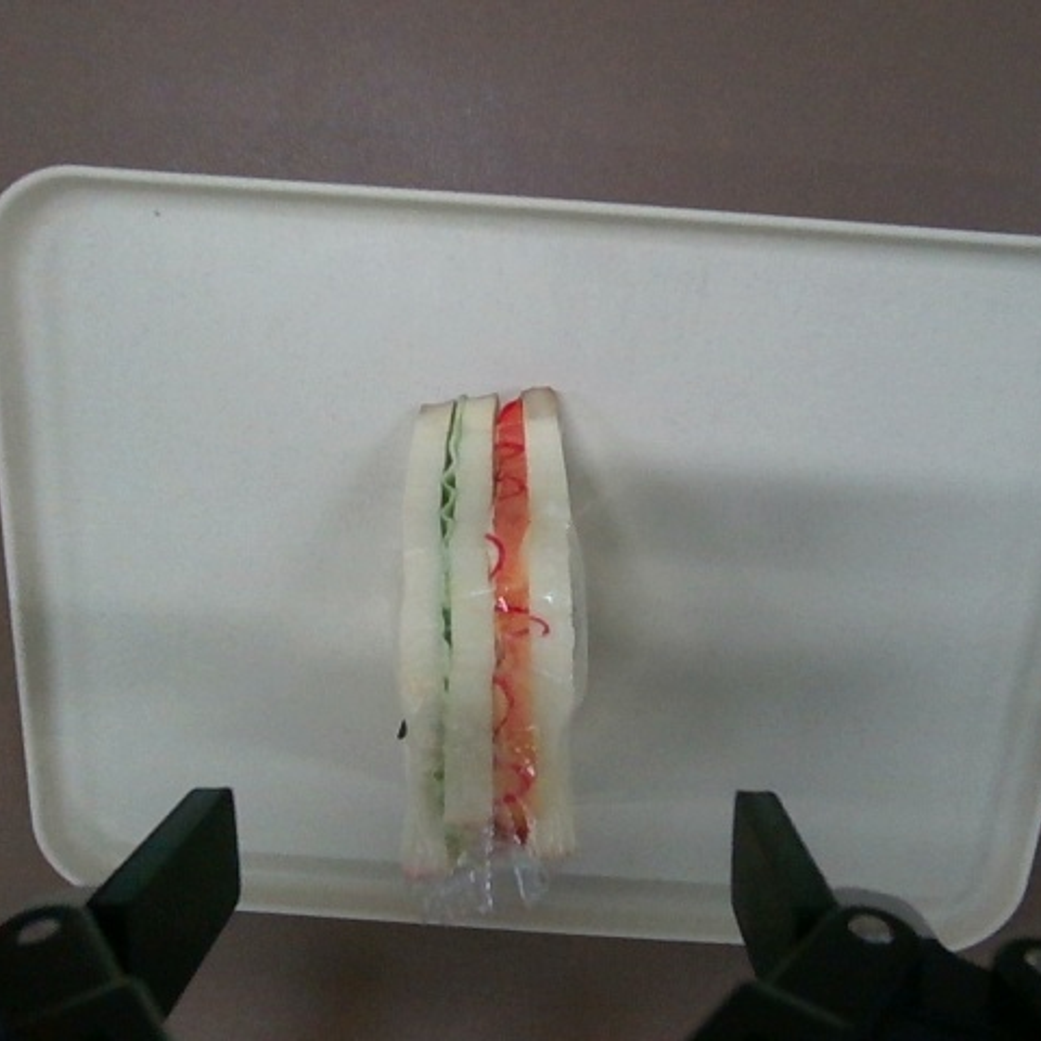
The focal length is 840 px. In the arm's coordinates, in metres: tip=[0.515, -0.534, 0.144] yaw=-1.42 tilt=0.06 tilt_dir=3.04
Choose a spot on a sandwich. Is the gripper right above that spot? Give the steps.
Sandwich: at (486, 653)
Spot straight below the gripper: (511, 674)
Error right in the image ≈ -0.007 m
Error up in the image ≈ 0.006 m
Image right, in the arm's axes = (cos(yaw), sin(yaw)) = (cos(-1.42), sin(-1.42)) = (0.150, -0.989)
Image up, in the arm's axes = (-sin(yaw), cos(yaw)) = (0.989, 0.150)
Move = error right × image right + error up × image up = -0.007 × (0.150, -0.989) + 0.006 × (0.989, 0.150) = (0.005, 0.008) m
Goal = tip + move = (0.515, -0.534) + (0.005, 0.008) = (0.520, -0.526) m
Length of the move = √(0.005² + 0.008²) = 0.009 m
Lined up (within 0.02 m)? 0.009 < 0.02, so yes
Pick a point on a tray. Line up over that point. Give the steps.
Tray: at (853, 545)
Spot straight below the gripper: (511, 674)
Error right in the image ≈ 0.116 m
Error up in the image ≈ 0.016 m
Image right, in the arm's axes = (cos(yaw), sin(yaw)) = (cos(-1.42), sin(-1.42)) = (0.150, -0.989)
Image up, in the arm's axes = (-sin(yaw), cos(yaw)) = (0.989, 0.150)
Move = error right × image right + error up × image up = 0.116 × (0.150, -0.989) + 0.016 × (0.989, 0.150) = (0.033, -0.112) m
Goal = tip + move = (0.515, -0.534) + (0.033, -0.112) = (0.548, -0.646) m
Length of the move = √(0.033² + (-0.112)²) = 0.117 m
Lined up before moving (within 0.02 m)? 0.117 ≥ 0.02, so no
